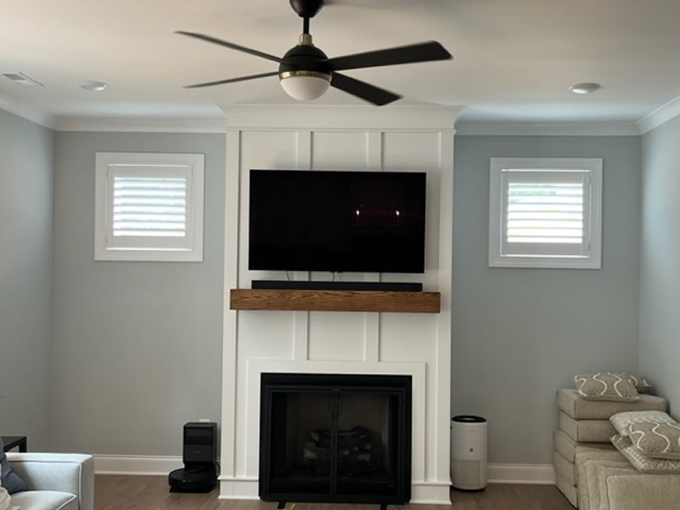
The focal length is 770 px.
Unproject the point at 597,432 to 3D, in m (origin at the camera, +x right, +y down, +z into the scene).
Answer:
(1.70, 1.17, 5.04)

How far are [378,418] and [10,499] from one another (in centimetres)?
243

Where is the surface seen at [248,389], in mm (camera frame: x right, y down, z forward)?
(-616, 907, 5164)

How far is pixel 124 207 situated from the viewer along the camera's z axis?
228 inches

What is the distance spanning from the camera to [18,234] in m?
5.27

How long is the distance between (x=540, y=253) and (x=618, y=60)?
6.69 feet

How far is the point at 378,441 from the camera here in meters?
5.19

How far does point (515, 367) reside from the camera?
5688mm

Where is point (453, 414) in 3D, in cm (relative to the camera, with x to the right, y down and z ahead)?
(84, 118, 570)

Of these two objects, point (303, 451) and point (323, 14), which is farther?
point (303, 451)

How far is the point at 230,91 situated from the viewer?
15.6ft

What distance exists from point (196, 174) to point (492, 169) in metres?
2.23

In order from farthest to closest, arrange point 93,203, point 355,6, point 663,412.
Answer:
point 93,203, point 663,412, point 355,6

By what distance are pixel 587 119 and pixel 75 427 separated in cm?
443

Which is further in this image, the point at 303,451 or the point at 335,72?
the point at 303,451

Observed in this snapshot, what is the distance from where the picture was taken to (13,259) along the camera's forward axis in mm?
5211

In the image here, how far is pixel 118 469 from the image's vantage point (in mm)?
5766

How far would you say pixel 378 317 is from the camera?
16.9 ft

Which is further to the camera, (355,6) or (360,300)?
(360,300)

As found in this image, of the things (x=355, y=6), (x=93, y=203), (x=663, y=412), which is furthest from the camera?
(x=93, y=203)

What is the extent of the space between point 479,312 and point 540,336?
0.48m

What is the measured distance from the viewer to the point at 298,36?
3520mm

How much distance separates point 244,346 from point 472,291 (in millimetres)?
1758
